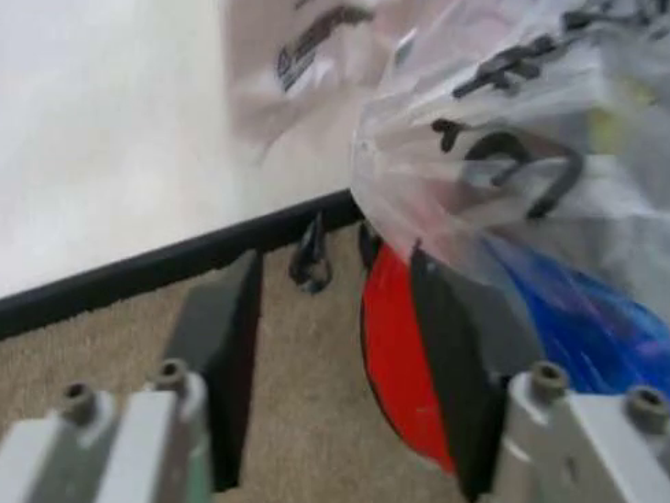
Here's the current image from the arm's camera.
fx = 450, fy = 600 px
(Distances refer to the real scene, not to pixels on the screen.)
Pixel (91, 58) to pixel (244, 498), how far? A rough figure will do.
About 34 centimetres
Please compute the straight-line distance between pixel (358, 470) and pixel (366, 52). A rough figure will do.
About 32 centimetres
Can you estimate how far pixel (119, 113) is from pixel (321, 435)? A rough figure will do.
About 32 centimetres
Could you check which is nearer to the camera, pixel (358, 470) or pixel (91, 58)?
Pixel (91, 58)
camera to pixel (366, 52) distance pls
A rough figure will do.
About 43 centimetres
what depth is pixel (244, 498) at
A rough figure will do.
About 44 centimetres
